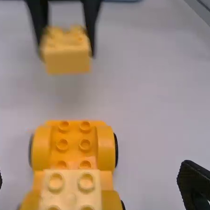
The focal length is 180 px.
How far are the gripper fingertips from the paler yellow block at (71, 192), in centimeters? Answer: 1.5 centimeters
